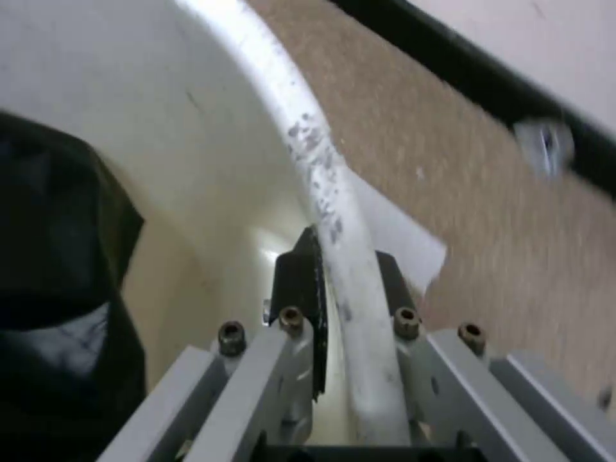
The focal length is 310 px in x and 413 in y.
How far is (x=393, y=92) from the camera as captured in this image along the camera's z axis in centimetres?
41.2

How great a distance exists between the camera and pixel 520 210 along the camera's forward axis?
361 mm

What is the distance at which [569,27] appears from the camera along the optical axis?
0.929 ft

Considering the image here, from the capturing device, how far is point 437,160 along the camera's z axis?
38.5 cm

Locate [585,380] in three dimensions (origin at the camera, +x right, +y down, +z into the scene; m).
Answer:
(0.286, 0.115, 0.317)

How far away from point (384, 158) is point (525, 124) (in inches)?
6.59

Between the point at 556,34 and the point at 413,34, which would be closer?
the point at 556,34

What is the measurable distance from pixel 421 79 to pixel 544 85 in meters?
0.135

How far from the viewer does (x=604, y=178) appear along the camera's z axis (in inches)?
13.56

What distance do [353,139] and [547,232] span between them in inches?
9.37

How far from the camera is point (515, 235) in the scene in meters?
0.355

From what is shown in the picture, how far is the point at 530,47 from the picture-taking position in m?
0.316

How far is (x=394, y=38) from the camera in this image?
41.8cm

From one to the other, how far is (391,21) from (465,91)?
0.383 ft

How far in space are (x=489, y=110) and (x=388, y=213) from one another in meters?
0.165

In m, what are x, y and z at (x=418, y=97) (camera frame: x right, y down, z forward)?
(0.146, -0.131, 0.407)

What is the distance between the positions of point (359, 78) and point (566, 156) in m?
0.254

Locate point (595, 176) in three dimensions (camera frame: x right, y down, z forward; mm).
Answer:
(328, -46, 350)

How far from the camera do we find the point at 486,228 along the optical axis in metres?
0.360
